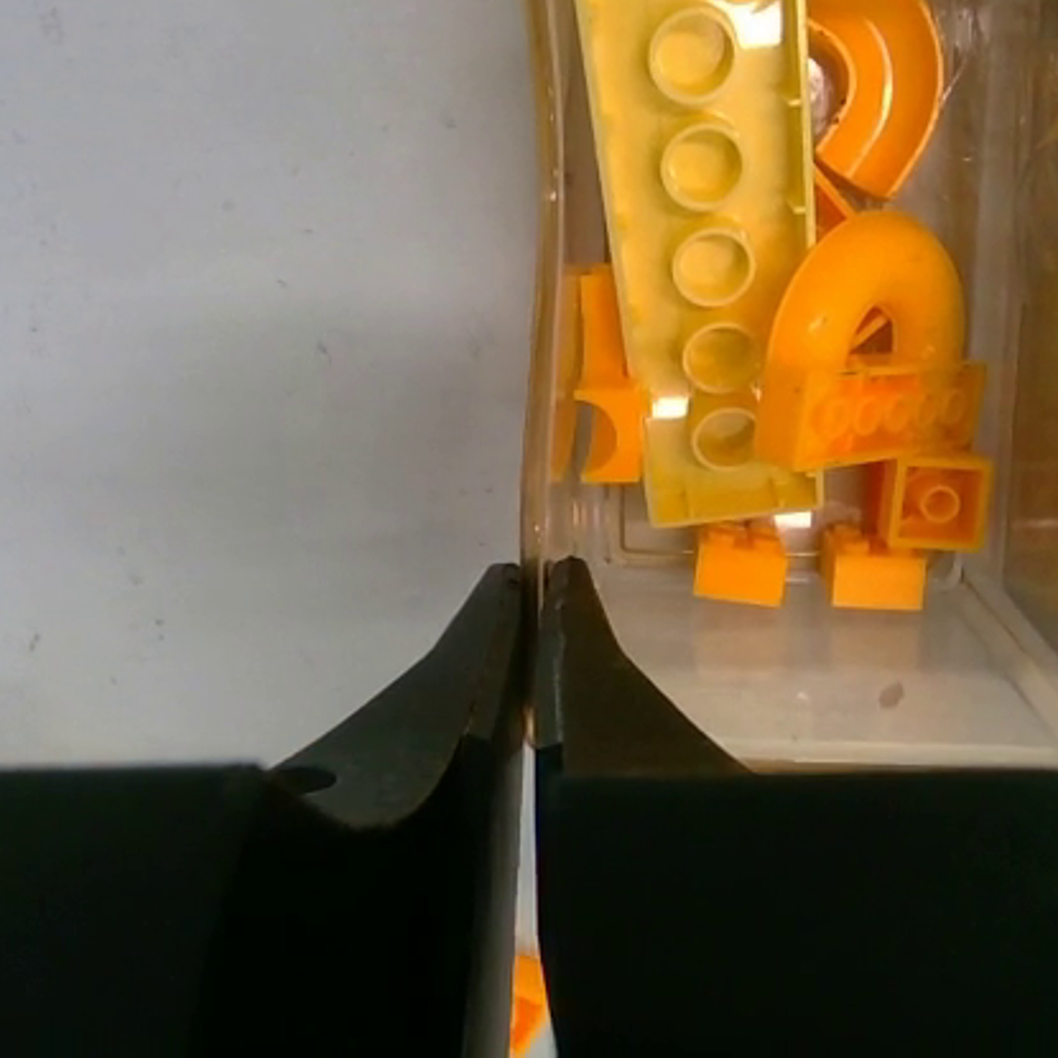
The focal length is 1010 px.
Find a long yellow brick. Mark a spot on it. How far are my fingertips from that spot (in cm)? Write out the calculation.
Where the fingertips would meet: pixel (540, 584), depth ≈ 14.9 cm
Long yellow brick: pixel (704, 217), depth ≈ 14.8 cm
Forward = object depth − fingertip depth = 14.8 − 14.9 = -0.1 cm
Right of the fingertips ≈ 2.4 cm
Down from the fingertips ≈ -5.4 cm
Total distance = √(forward² + right² + down²) = √((-0.1)² + 2.4² + (-5.4)²) = 5.9 cm
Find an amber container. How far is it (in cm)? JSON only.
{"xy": [852, 715], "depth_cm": 19.4}
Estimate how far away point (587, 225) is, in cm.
18.1
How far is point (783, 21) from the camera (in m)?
0.138
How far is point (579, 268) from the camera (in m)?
0.181
